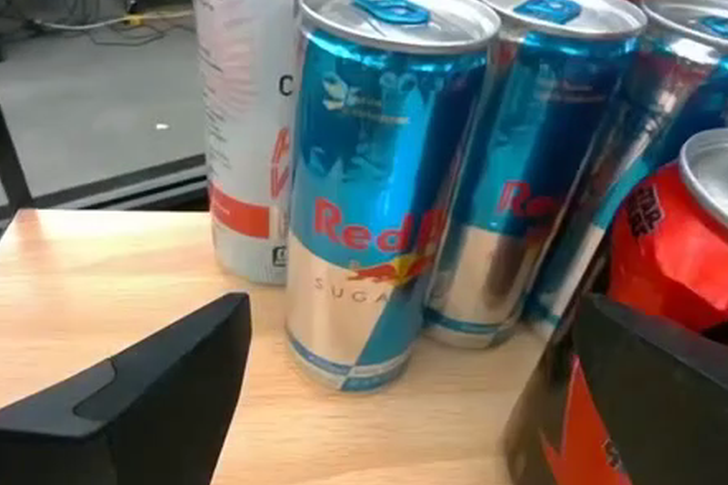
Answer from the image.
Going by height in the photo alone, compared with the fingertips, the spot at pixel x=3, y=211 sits higher.
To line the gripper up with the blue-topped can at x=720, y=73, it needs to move 0.091 metres right.
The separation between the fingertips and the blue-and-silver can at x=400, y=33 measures 0.066 metres.
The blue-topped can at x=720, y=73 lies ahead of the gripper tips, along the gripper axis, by 0.058 metres.
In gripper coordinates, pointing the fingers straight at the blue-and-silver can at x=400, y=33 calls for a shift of 0.001 metres left and 0.054 metres up.
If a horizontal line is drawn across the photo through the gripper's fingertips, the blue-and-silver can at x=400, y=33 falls above it.
